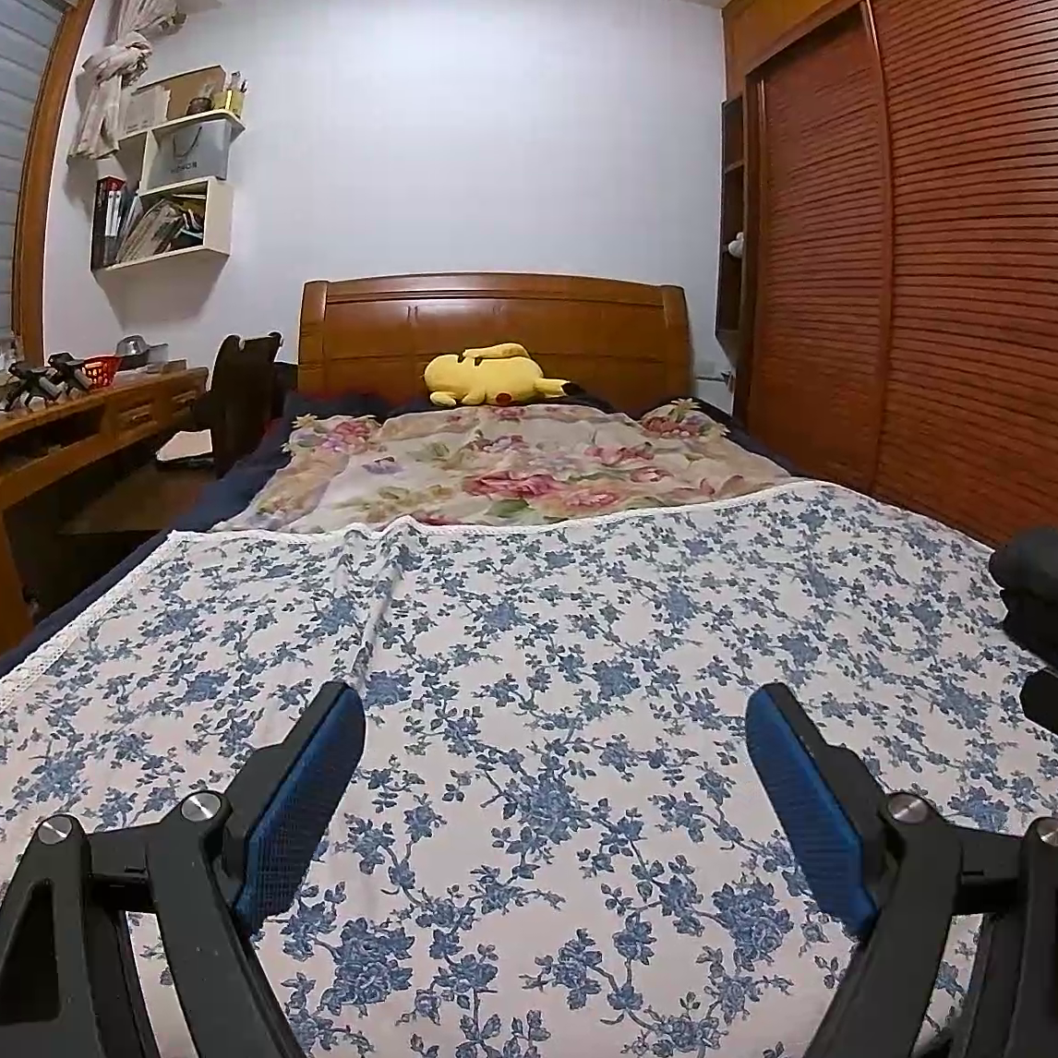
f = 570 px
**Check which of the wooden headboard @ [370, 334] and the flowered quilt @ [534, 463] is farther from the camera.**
the wooden headboard

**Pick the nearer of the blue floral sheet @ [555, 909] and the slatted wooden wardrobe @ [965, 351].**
the blue floral sheet

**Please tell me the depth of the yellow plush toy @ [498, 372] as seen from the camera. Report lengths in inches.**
72 in

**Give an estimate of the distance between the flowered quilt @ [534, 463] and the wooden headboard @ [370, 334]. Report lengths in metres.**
0.98 m

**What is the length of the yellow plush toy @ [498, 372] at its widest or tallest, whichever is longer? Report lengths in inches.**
15 in

